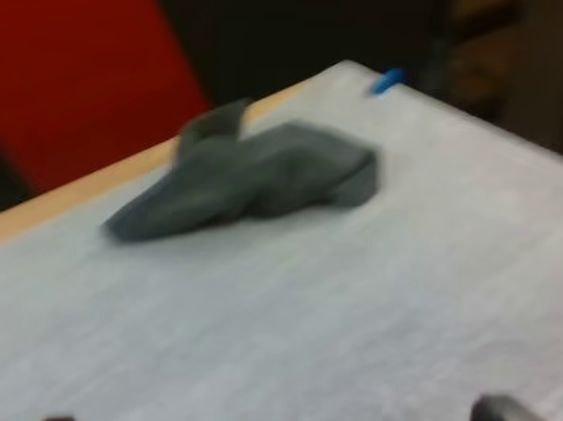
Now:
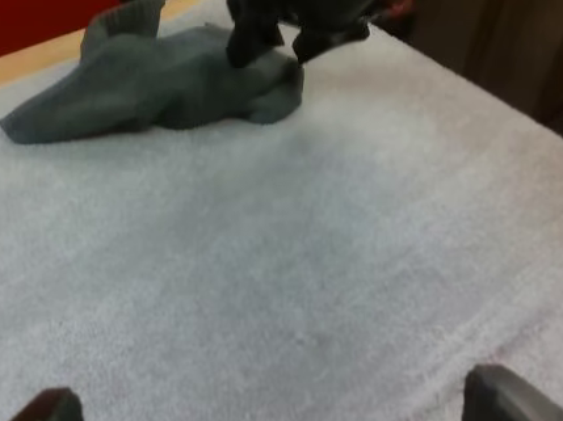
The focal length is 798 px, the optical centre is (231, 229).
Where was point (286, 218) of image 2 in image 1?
[369, 297]
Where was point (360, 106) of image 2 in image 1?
[438, 186]
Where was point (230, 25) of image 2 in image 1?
[313, 119]
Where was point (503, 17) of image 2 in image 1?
out of view
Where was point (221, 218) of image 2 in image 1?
[306, 301]
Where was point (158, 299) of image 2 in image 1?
[249, 381]
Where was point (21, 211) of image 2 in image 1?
[122, 306]
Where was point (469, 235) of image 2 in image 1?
[555, 304]
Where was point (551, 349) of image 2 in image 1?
out of view
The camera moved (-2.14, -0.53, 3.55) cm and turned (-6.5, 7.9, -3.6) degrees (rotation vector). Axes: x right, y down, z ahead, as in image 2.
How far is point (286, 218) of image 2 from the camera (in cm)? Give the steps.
Same point in image 1: (369, 297)
Lens distortion: small
With the camera's turn undone = (369, 297) rotated by (6.5, -7.9, 3.6) degrees = (256, 211)
Parallax in x = 256 − 286 = -30 px
Pixels from centre = 256 − 231 = 25 px
Depth = (focal length × move right − pixels from centre × move ahead) / parallax = (798 × (-2.14) − 25 × 3.55) / (-30) = (-1707.72 − 88.75) / (-30) = -1796.47 / (-30) = 59.9 cm
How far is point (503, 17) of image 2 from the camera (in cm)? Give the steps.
Same point in image 1: out of view, so can't triangulate
Estimated depth ≈ 127.7 cm
